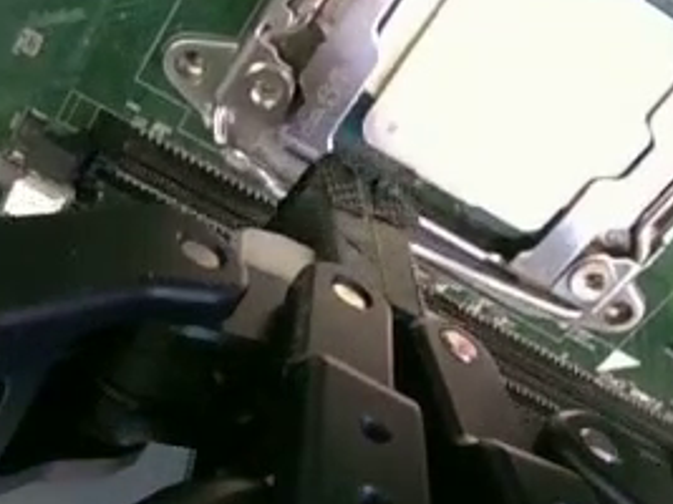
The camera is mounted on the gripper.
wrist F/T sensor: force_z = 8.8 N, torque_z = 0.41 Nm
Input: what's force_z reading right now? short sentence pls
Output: The force_z reading is 8.8 N.
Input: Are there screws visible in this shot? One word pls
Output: Yes
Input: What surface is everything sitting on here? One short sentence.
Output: It's a green printed circuit board.
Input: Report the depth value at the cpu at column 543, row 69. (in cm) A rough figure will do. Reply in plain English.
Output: Somewhere near 16 centimeters.
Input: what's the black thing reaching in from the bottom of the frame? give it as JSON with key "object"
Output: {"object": "robot gripper"}
